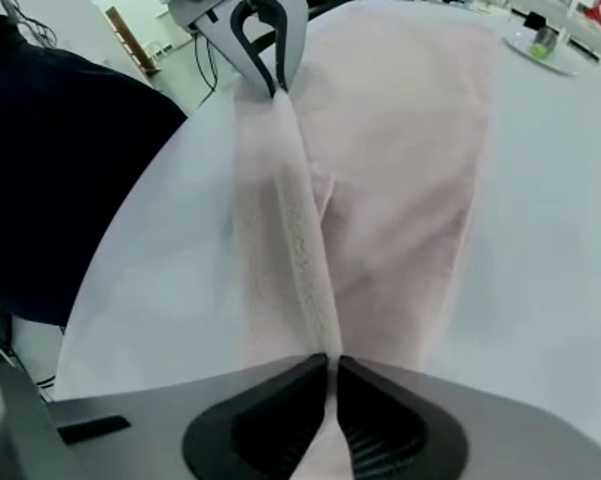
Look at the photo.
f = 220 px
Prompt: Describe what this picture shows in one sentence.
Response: Two grippers hold a pale pink cloth by its fold over a white, rounded table, with a dark shape at the left and a few items at the far edge.

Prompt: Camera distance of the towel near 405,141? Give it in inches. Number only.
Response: 6.6

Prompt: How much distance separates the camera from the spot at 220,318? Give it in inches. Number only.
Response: 6.1

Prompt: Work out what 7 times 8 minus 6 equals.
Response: 50

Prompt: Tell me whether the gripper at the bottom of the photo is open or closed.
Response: Closed, pinching the cloth

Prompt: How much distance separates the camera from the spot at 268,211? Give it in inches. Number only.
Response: 6.5

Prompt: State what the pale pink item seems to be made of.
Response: Soft fabric

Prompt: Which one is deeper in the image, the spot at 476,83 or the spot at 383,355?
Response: spot at 476,83

